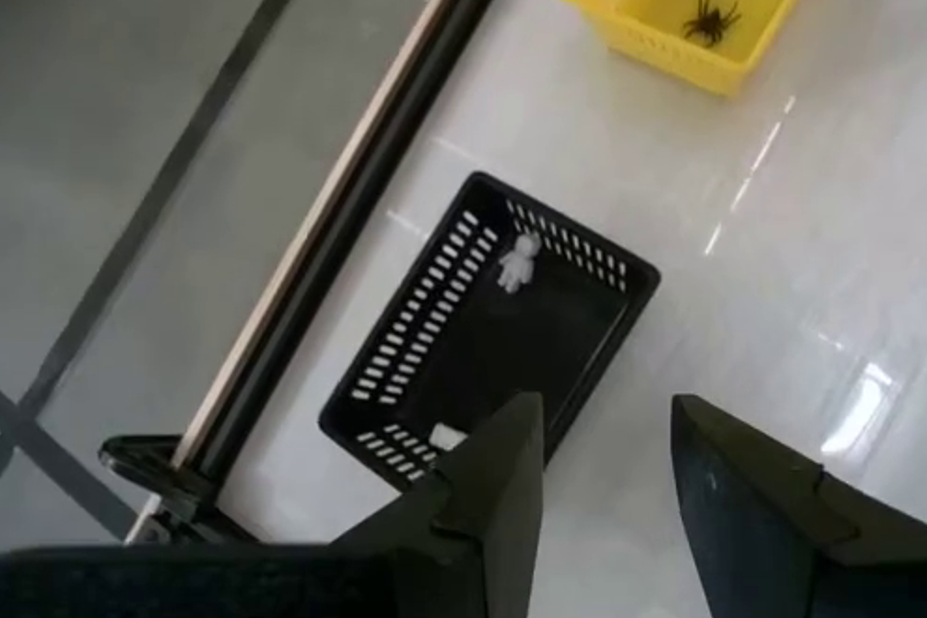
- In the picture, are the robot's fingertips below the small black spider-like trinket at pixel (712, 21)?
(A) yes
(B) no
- (A)
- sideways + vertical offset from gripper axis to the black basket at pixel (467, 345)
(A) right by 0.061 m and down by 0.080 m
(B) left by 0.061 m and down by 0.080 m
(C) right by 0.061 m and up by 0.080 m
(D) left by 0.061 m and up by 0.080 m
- (B)
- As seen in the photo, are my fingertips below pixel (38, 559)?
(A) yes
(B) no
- (B)
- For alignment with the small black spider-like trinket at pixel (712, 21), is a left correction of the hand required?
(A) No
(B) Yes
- (A)
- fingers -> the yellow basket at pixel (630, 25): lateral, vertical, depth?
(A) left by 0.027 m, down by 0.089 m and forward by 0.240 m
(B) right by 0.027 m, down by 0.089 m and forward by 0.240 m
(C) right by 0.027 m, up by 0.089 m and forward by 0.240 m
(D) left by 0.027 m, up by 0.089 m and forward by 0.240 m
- (C)
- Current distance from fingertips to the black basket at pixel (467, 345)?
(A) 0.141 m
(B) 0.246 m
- (B)
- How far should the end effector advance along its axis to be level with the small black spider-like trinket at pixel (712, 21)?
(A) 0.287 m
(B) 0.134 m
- (A)
